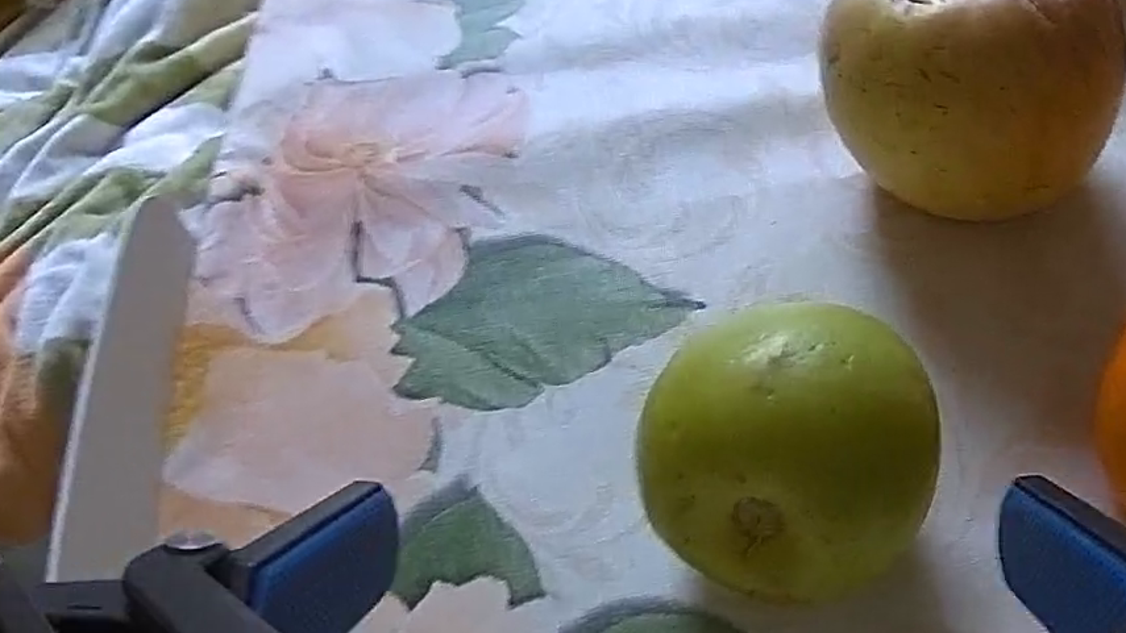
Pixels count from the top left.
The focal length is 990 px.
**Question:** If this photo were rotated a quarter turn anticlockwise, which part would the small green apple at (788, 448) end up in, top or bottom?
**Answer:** top

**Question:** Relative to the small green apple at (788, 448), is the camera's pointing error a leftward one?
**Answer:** yes

